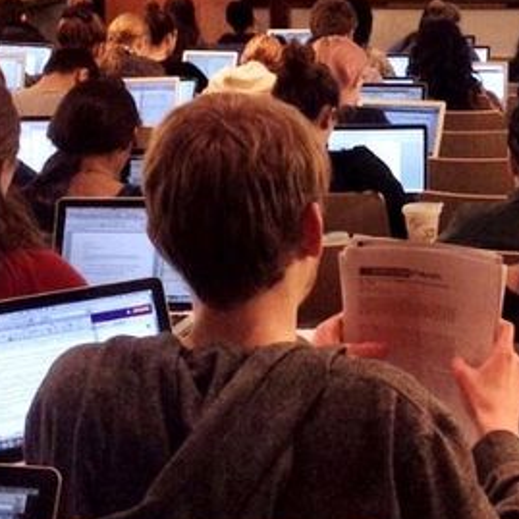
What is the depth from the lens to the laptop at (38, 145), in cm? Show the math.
Opposite edges: (38, 118), (38, 174)
Actual size across the view ≈ 17.8 cm
Size in pixels = 174 - 118 = 56 px
Focal length ≈ 1960 px
Depth = focal length × actual size / size in pixels = 1960 × 17.8 / 56 = 623.0 cm
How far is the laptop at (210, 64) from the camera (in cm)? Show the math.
Opposite edges: (183, 59), (239, 54)
Actual size across the view ≈ 26.4 cm
Size in pixels = √((239 - 183)² + (59 - 54)²) = 56 px
Depth = focal length × actual size / size in pixels = 1960 × 26.4 / 56 = 924.0 cm
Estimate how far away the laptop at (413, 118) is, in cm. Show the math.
Opposite edges: (379, 104), (443, 104)
Actual size across the view ≈ 23.1 cm
Size in pixels = 443 - 379 = 64 px
Depth = focal length × actual size / size in pixels = 1960 × 23.1 / 64 = 707.4 cm
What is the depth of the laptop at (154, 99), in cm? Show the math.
Opposite edges: (125, 86), (194, 86)
Actual size across the view ≈ 25.7 cm
Size in pixels = 194 - 125 = 69 px
Depth = focal length × actual size / size in pixels = 1960 × 25.7 / 69 = 730.0 cm
